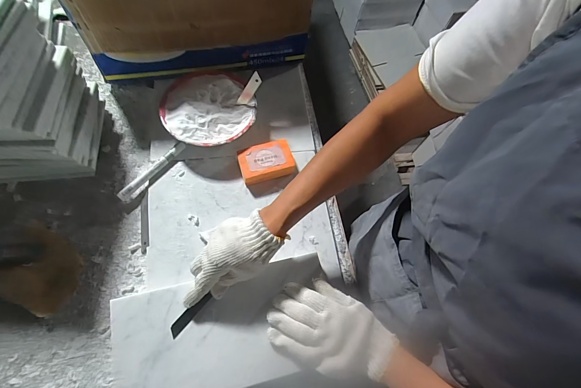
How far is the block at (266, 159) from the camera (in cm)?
52.0
